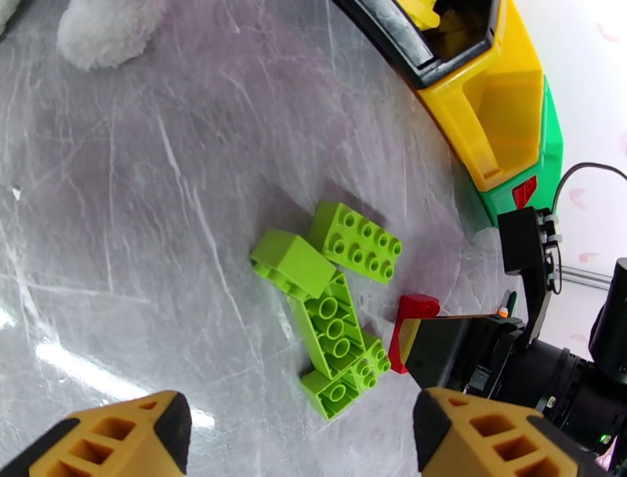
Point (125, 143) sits 130 millimetres from the camera.
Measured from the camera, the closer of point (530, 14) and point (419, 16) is point (419, 16).
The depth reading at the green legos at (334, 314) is 189 millimetres.
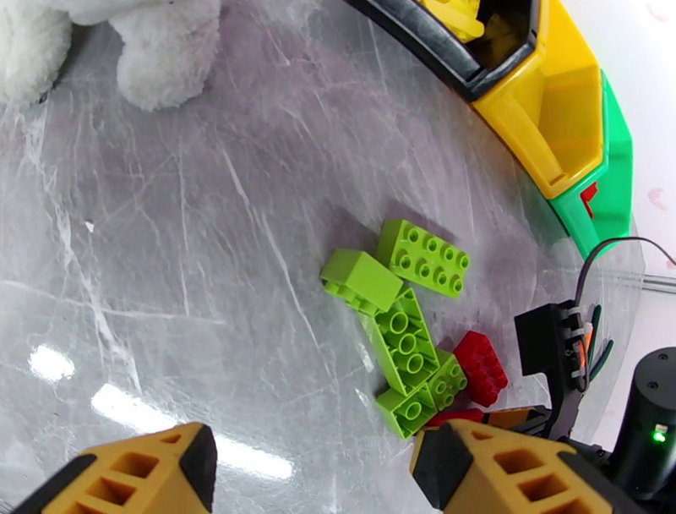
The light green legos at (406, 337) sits 212 millimetres from the camera.
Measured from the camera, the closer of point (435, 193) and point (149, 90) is point (149, 90).
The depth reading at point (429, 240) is 205 millimetres.
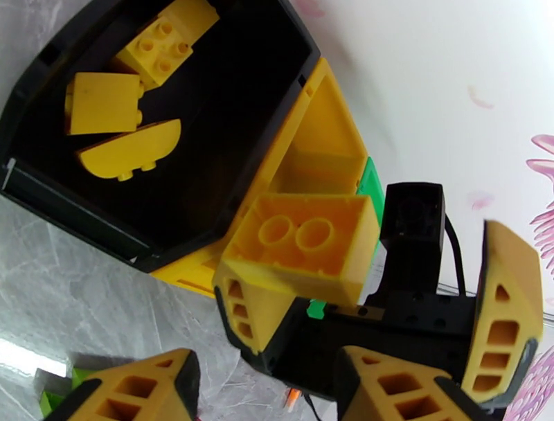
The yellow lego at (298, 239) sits 98 millimetres from the camera.
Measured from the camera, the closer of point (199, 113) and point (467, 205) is point (199, 113).
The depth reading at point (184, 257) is 155 millimetres.
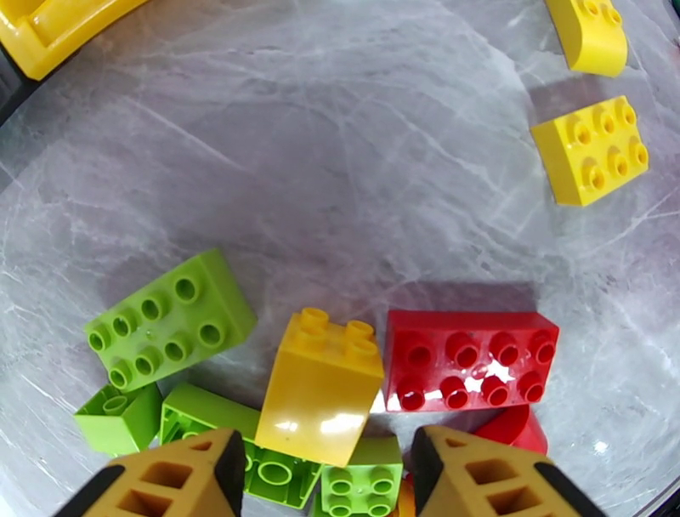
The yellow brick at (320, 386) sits 99 millimetres from the camera.
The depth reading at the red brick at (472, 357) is 107 millimetres.
